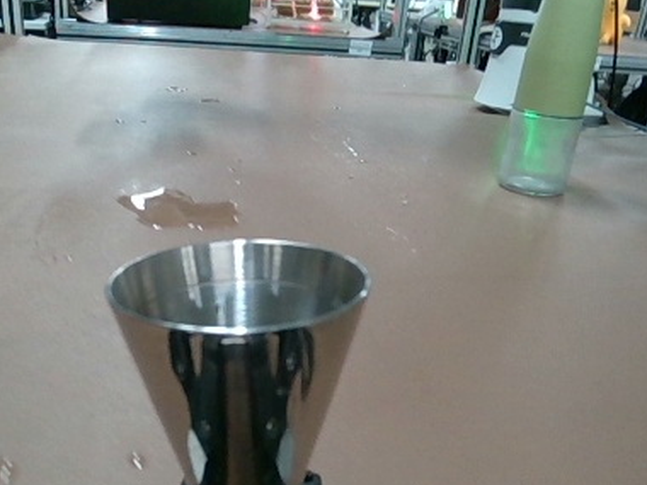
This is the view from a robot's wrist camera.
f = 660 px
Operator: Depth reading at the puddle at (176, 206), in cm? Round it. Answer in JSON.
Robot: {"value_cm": 59}
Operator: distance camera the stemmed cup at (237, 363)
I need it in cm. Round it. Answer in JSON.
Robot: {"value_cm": 11}
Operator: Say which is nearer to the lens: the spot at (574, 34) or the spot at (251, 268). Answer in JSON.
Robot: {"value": "spot at (251, 268)"}
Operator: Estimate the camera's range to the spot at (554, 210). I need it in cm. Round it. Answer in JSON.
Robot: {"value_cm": 68}
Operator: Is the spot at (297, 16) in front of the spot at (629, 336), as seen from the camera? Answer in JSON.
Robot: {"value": false}
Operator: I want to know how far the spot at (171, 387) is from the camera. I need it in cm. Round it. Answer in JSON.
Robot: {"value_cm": 11}
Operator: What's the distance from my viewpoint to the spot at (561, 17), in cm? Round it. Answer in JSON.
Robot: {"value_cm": 66}
